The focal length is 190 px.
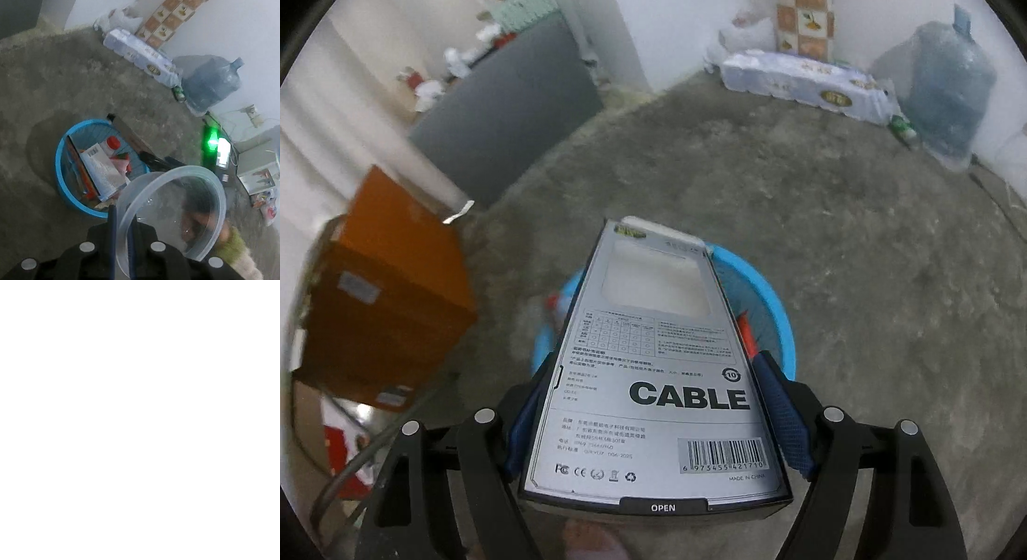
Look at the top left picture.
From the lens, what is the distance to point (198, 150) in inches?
42.00

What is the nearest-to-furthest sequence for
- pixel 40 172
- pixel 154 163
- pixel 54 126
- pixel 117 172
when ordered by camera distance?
pixel 154 163, pixel 117 172, pixel 40 172, pixel 54 126

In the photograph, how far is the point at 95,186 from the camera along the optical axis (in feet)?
1.206

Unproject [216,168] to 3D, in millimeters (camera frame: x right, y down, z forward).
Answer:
(99, 33, 222)

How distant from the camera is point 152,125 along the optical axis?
0.908m

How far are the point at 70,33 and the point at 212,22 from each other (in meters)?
0.868

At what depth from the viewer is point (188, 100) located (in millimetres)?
1175

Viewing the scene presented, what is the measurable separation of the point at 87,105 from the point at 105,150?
35.3cm

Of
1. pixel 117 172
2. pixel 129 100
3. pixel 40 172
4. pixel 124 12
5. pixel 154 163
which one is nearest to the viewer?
pixel 154 163

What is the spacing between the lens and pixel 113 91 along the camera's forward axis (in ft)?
2.820

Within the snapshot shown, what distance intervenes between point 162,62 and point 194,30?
1.142 ft

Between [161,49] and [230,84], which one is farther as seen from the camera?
[161,49]

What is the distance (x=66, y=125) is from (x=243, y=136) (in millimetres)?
1327

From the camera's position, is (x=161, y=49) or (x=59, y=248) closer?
(x=59, y=248)

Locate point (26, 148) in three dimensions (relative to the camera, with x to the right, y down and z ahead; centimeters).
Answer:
(-37.0, 1.7, 52.6)

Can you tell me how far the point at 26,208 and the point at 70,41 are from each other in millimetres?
853

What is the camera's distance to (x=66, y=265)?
0.056 metres

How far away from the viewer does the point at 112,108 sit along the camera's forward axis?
806mm

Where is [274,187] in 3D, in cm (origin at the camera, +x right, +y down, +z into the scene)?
(105.3, 31.1, 111.9)

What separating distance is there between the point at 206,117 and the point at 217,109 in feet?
0.455

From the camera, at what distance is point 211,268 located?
5.9 centimetres

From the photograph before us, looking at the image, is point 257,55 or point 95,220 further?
point 257,55

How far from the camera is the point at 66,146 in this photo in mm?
379
